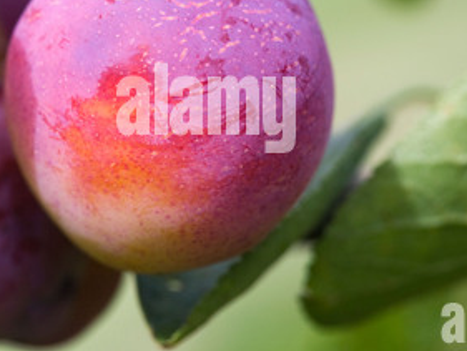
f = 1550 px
Tell me how far into the scene the ripe purple plum at pixel x=168, y=100 sits, measured from the camera.
Answer:
Maybe 7.9in.
